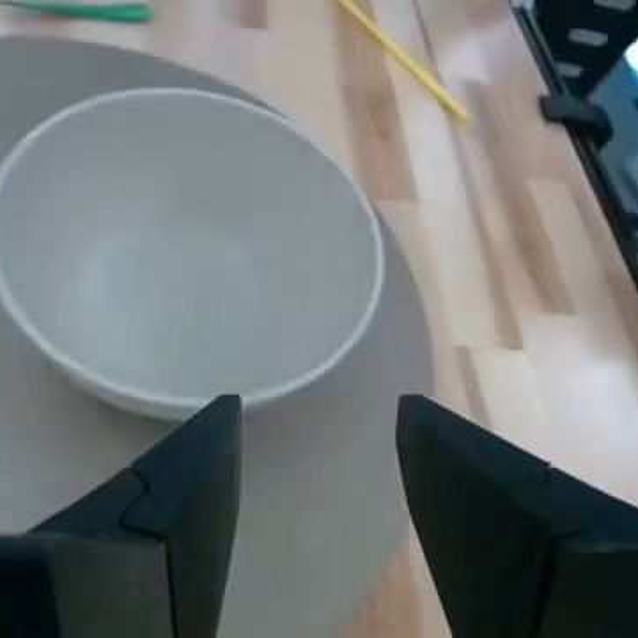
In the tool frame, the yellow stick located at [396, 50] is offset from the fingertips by 84 mm to the right, 104 mm up and 389 mm forward.
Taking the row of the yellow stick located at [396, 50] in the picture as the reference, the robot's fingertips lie below it.
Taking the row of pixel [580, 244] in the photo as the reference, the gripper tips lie below it.
